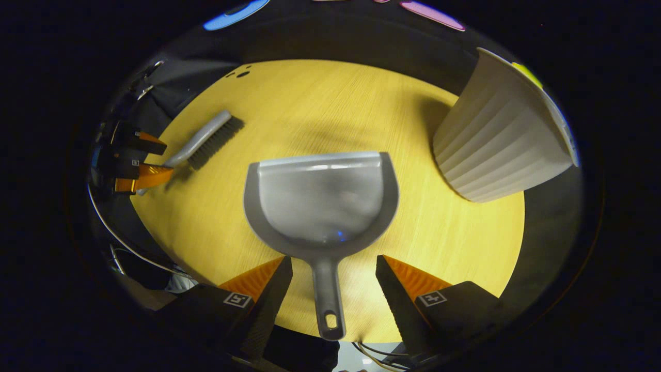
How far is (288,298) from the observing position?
0.607ft

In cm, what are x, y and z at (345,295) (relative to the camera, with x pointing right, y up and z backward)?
(2.0, -17.0, -19.0)

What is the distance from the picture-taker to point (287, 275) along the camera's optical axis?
5.10 inches

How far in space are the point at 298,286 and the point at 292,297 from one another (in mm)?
27

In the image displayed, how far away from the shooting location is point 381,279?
0.118 meters

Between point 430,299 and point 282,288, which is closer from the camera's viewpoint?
point 430,299

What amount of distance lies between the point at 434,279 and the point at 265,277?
4.82 inches

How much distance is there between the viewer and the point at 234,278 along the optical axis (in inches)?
3.51

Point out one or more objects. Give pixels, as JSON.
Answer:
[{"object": "broom", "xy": [206, 138]}, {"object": "white ribbed garbage bin", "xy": [498, 142]}, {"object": "grey dustpan", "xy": [323, 199]}]

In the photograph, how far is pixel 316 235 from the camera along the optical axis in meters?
0.215

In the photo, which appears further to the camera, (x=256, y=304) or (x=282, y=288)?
(x=282, y=288)

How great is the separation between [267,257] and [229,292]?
158 millimetres

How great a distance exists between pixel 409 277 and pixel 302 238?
152mm

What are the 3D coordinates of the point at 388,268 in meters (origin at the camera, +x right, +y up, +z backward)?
(0.045, -0.072, -0.113)

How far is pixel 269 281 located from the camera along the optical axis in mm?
94

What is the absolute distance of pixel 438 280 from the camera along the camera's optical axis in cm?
8.1

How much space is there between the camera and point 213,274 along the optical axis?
19.9 centimetres
